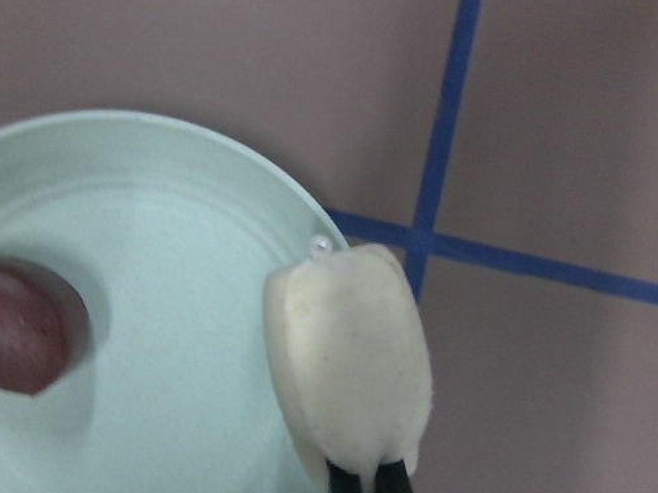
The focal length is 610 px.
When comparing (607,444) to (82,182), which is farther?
(607,444)

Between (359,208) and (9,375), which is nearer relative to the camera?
(9,375)

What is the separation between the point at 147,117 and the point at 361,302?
12.1 centimetres

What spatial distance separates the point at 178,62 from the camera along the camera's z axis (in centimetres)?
25.4

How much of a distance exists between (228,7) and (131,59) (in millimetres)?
46

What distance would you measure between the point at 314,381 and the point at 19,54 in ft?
0.60

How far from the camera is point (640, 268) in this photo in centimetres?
29.3

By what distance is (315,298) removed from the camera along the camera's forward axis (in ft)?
0.53

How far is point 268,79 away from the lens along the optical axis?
0.26 m

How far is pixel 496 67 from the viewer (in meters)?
0.28

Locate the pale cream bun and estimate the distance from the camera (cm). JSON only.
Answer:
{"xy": [344, 363], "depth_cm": 15.6}

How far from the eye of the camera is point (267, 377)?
0.830 feet

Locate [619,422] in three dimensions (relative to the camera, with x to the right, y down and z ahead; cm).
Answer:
(13.9, 8.4, 29.1)

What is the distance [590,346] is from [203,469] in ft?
0.61

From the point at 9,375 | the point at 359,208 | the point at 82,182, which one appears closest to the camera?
the point at 9,375

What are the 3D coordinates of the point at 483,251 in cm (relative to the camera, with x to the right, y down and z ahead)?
(7.0, 0.2, 27.9)

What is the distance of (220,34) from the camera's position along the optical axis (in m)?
0.26

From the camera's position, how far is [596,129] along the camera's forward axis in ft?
0.95
